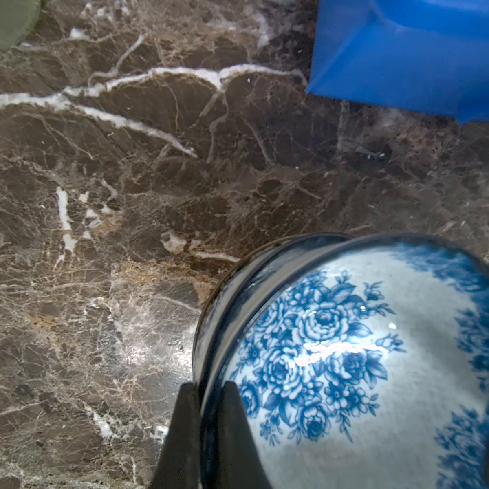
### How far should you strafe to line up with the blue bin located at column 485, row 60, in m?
0.120 m right.

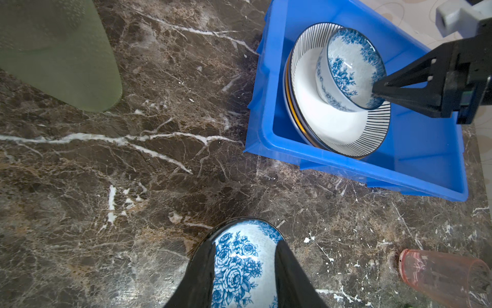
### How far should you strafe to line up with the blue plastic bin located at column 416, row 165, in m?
0.337 m right.

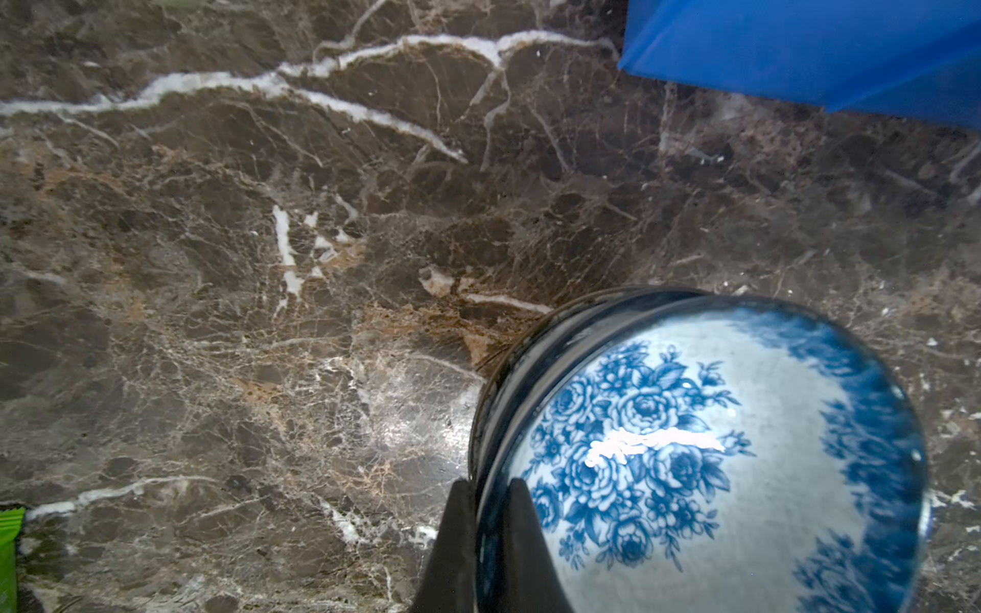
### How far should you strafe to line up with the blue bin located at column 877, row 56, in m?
0.144 m right.

